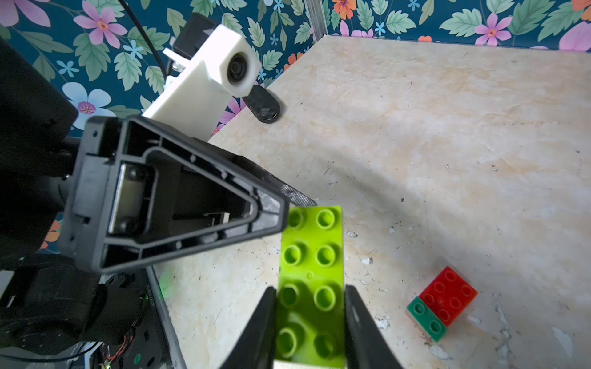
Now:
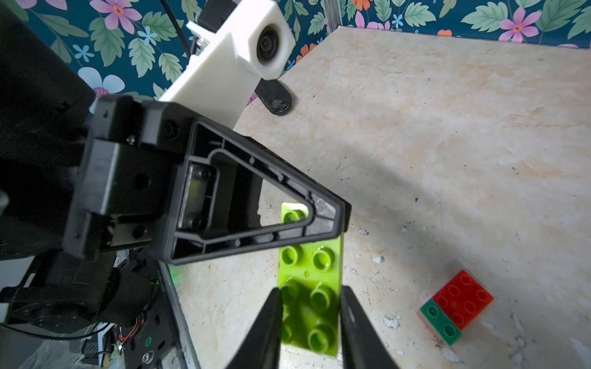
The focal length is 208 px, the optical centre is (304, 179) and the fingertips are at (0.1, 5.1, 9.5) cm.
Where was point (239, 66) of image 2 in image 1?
[212, 87]
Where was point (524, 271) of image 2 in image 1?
[506, 264]
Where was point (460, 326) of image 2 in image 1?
[446, 322]
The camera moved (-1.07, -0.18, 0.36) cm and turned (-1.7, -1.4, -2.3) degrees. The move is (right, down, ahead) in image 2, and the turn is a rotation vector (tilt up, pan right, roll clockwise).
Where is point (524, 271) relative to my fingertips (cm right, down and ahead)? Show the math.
In image 1: (506, 264)
Lens distortion: small
Without the rotation = (506, 264) rotated by (1.7, 1.4, 2.3) degrees = (510, 267)
Parallax in x = 510 - 524 = -14 px
Pixels from centre = 510 - 304 = 206 px
Depth = (focal length * move right - pixels from centre * move ahead) / parallax = (208 * (-1.07) - 206 * 0.36) / (-14) = (-222.56 - 74.16) / (-14) = -296.72 / (-14) = 21.2 cm
Right of the camera ~ 22.5 cm
Down from the camera ~ 8.9 cm
Offset = (right, down, depth) - fingertips = (22.5, 8.9, 21.2) - (0.1, 5.1, 9.5) = (22.4, 3.8, 11.7) cm
Would the fingertips close on that exact spot? no
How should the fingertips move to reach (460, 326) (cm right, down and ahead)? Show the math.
In image 1: (446, 322)
Lens distortion: small
Without the rotation = (446, 322) rotated by (1.7, 1.4, 2.3) degrees = (445, 321)
Parallax in x = 445 - 460 = -15 px
Pixels from centre = 445 - 304 = 141 px
Depth = (focal length * move right - pixels from centre * move ahead) / parallax = (208 * (-1.07) - 141 * 0.36) / (-15) = (-222.56 - 50.76) / (-15) = -273.32 / (-15) = 18.2 cm
Right of the camera ~ 13.7 cm
Down from the camera ~ 12.1 cm
Offset = (right, down, depth) - fingertips = (13.7, 12.1, 18.2) - (0.1, 5.1, 9.5) = (13.6, 7.0, 8.7) cm
Would the fingertips close on that exact spot? no
